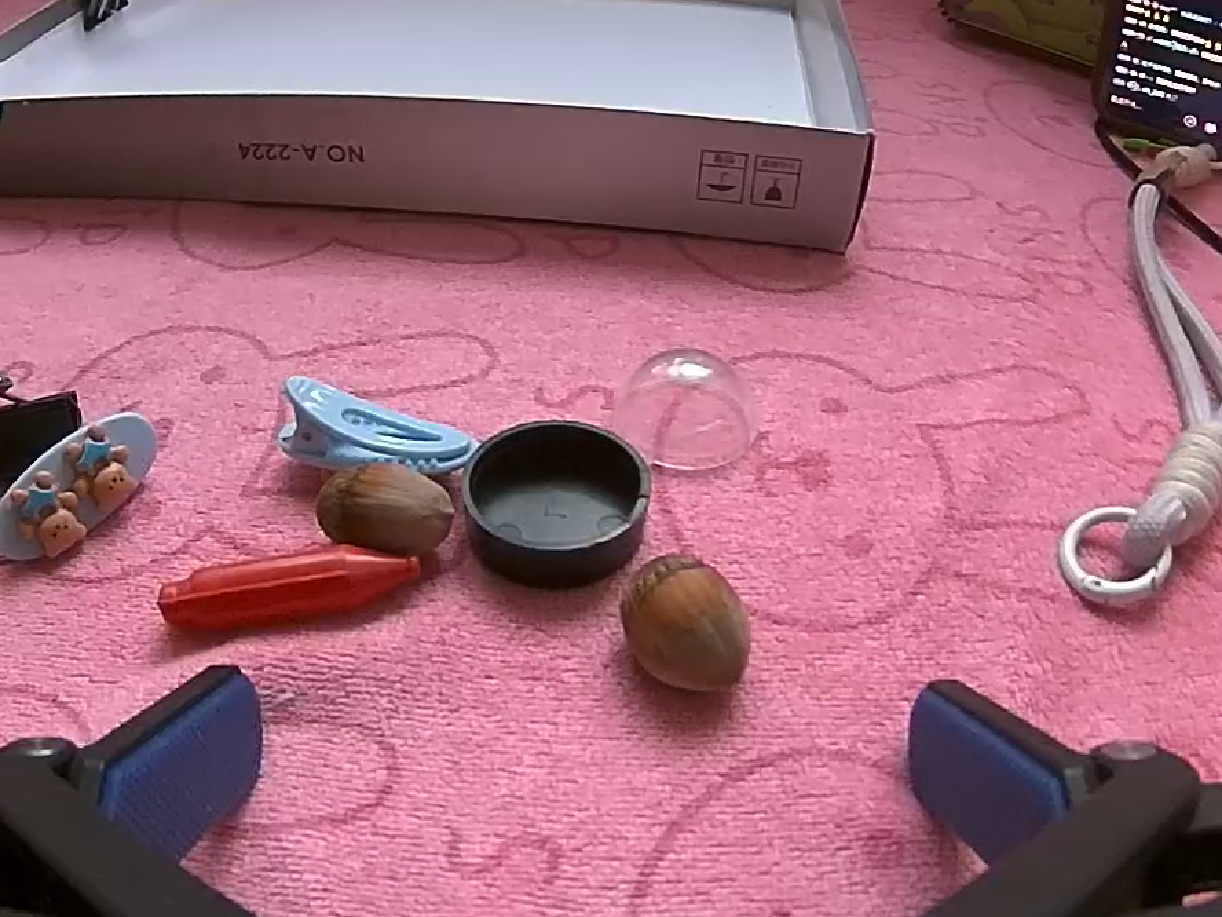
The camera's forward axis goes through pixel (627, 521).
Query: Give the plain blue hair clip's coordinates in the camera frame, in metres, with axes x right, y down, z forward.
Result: -0.043, -0.003, 0.195
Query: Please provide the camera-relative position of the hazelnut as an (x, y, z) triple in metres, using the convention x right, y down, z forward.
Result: 0.014, 0.028, 0.158
